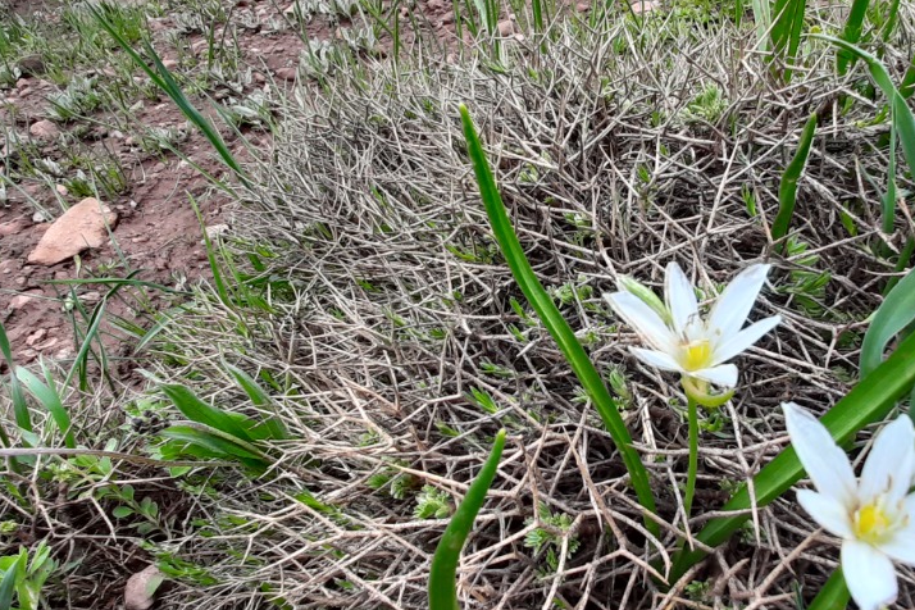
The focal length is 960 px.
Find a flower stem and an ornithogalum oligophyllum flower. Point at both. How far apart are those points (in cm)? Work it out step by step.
Flower stem: pixel (691, 459), depth ≈ 14.6 cm
Ornithogalum oligophyllum flower: pixel (896, 500), depth ≈ 12.4 cm
Offset across the image ≈ 2.3 cm
Depth offset = 14.6 - 12.4 = 2.2 cm
Straight-line distance = √(offset across the image² + depth offset²) = √(2.3² + 2.2²) = 3.2 cm
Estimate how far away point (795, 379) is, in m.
0.181
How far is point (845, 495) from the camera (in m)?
0.126
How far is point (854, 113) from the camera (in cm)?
21.6
